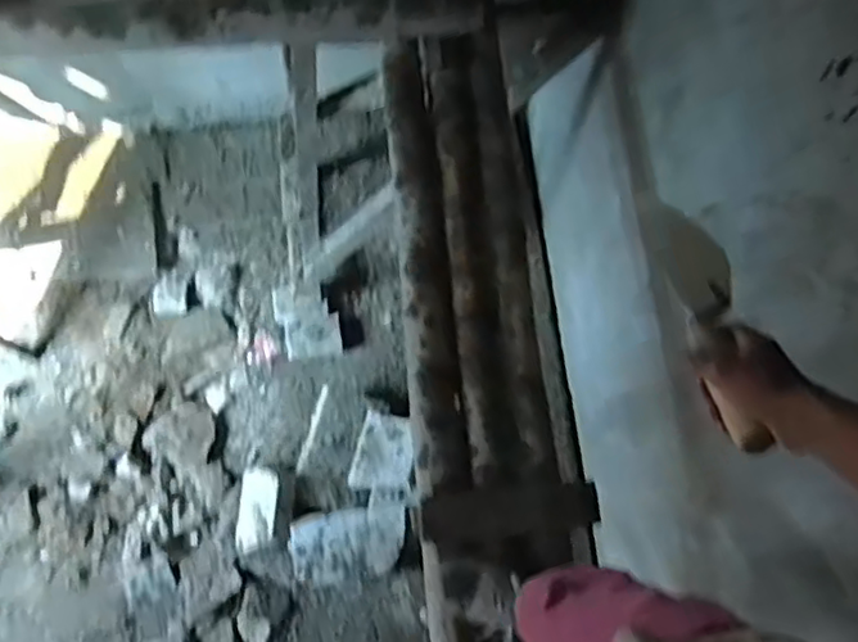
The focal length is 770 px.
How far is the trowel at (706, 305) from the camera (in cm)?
70.3
